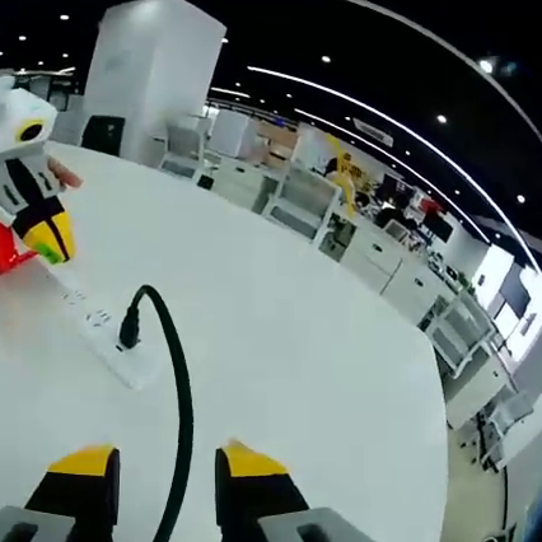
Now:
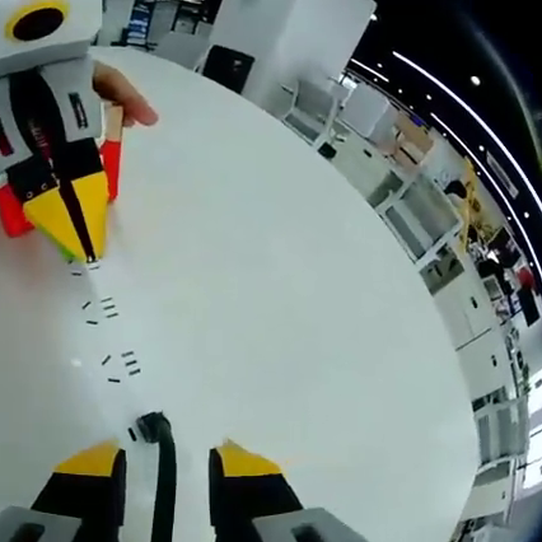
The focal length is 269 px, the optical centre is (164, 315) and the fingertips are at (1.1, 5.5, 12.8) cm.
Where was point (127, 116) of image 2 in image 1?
[62, 184]
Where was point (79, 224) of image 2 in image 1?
[59, 239]
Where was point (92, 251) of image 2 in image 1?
[67, 255]
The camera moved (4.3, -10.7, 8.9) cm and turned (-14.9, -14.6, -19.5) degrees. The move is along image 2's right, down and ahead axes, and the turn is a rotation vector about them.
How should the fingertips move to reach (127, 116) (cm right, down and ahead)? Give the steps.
Same point in image 1: (62, 184)
Lens distortion: noticeable, but triangulation still works here
Corrected for the turn = (62, 184) rotated by (14.9, 14.6, 19.5) degrees = (190, 72)
Disparity in x = 190 - 127 = 63 px
Pixels from centre = 190 - 164 = 26 px
Depth = (focal length * move right - pixels from centre * move ahead) / disparity = (269 * 4.3 - 26 * 8.9) / 63 = (1156.7 - 231.4) / 63 = 925.3 / 63 = 14.7 cm
Right of the camera ~ -2.5 cm
Down from the camera ~ -13.8 cm
From the fingertips = (right, down, depth) - fingertips = (-2.5, -13.8, 14.7) - (1.1, 5.5, 12.8) = (-3.6, -19.3, 1.9) cm
Between the fingers? no
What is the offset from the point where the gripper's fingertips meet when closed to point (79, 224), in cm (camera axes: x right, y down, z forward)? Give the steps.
Same point in image 1: (59, 239)
Lens distortion: noticeable, but triangulation still works here
Corrected for the turn = (59, 239) rotated by (14.9, 14.6, 19.5) degrees = (168, 140)
Disparity in x = 168 - 79 = 89 px
Pixels from centre = 168 - 164 = 4 px
Depth = (focal length * move right - pixels from centre * move ahead) / disparity = (269 * 4.3 - 4 * 8.9) / 89 = (1156.7 - 35.6) / 89 = 1121.1 / 89 = 12.6 cm
Right of the camera ~ -4.3 cm
Down from the camera ~ -4.6 cm
From the fingertips = (right, down, depth) - fingertips = (-4.3, -4.6, 12.6) - (1.1, 5.5, 12.8) = (-5.4, -10.1, -0.2) cm
Between the fingers? no
